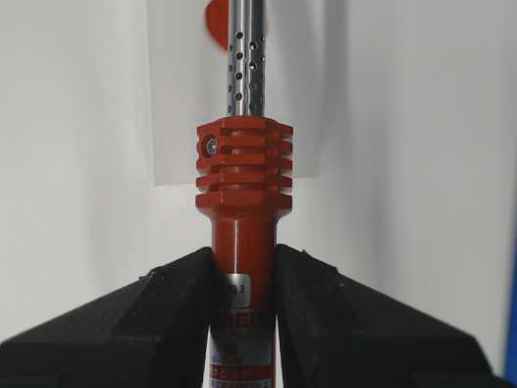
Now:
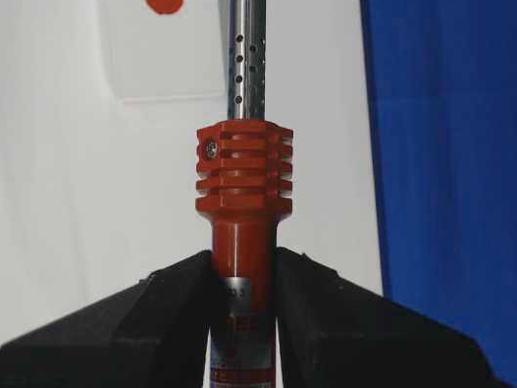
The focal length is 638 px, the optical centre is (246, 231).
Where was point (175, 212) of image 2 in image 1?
hidden
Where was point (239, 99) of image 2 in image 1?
moved
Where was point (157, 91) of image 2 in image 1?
hidden
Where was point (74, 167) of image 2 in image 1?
[82, 264]
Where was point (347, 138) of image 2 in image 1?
[478, 228]
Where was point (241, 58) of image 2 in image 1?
moved
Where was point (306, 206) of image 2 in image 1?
hidden
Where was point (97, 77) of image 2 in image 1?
[121, 134]
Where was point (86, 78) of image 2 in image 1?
[104, 135]
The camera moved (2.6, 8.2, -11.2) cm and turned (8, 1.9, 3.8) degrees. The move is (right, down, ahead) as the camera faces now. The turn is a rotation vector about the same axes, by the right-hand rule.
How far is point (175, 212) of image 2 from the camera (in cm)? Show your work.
Match in image 1: hidden, so can't triangulate
Estimated depth ≈ 34.9 cm
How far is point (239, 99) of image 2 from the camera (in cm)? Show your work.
Match in image 1: it moved, so can't triangulate
Estimated depth ≈ 15.5 cm
